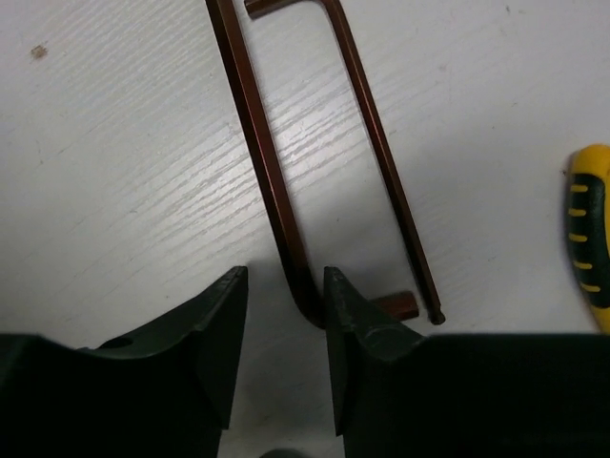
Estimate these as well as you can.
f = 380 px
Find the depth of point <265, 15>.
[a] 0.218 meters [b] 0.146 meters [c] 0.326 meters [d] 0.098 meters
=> [b]
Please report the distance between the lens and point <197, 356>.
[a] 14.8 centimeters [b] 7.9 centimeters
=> [b]
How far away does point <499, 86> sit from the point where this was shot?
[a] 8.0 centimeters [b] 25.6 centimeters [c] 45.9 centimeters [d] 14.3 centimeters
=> [d]
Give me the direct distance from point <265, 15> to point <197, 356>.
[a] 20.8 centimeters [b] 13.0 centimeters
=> [b]
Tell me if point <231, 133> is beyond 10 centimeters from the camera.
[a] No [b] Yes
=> [b]
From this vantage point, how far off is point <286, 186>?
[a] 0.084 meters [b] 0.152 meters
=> [b]
